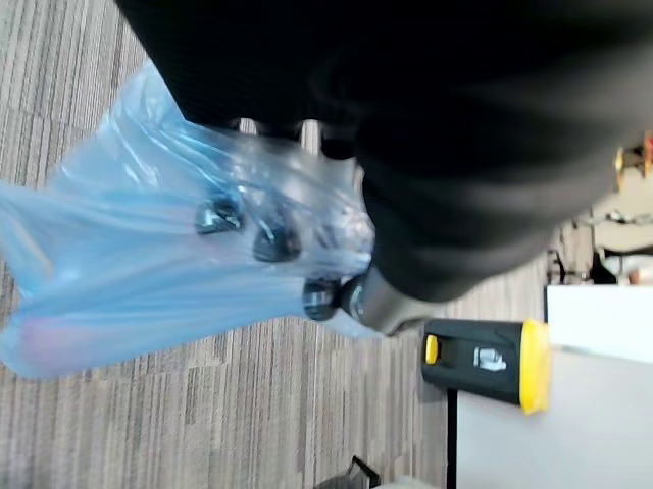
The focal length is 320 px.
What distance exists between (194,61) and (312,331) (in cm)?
84.7

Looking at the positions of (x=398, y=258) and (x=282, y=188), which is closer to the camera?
(x=398, y=258)

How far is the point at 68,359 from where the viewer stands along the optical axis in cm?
20.2

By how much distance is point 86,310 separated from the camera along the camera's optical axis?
18.3 cm

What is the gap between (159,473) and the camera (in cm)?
61.4

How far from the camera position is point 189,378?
2.146 feet

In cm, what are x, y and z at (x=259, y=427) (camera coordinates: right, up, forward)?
(-17.7, -39.8, 77.3)

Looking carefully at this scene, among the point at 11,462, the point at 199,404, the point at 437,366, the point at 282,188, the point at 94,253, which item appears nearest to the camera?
the point at 282,188

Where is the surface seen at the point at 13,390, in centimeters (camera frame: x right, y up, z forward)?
(-47.2, -18.9, 46.7)

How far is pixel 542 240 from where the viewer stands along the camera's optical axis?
0.063 meters

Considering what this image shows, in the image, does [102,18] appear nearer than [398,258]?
No

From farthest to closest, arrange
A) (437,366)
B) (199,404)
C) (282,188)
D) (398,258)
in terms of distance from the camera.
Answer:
(437,366)
(199,404)
(282,188)
(398,258)

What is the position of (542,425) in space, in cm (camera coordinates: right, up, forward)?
(93.0, -72.2, 142.0)

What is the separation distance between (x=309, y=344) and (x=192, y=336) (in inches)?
28.28

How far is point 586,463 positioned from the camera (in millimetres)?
1311

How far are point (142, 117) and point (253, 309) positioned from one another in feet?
0.335

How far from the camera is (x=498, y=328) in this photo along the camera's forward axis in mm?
1281

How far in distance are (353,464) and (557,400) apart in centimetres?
98.6

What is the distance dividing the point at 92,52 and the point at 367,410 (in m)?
1.114

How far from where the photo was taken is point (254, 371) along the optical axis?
761 mm

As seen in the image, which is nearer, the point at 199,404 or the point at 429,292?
the point at 429,292

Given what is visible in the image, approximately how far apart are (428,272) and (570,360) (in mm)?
1672

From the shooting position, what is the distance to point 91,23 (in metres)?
0.530
